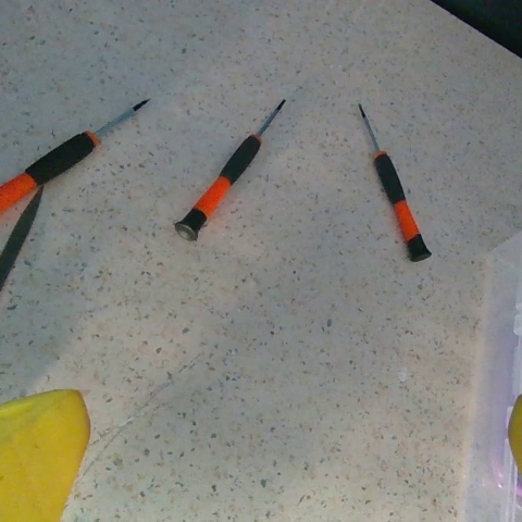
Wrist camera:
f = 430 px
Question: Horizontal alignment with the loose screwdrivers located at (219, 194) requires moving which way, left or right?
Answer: Left

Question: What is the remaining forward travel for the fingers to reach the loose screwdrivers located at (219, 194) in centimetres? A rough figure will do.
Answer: 20 centimetres

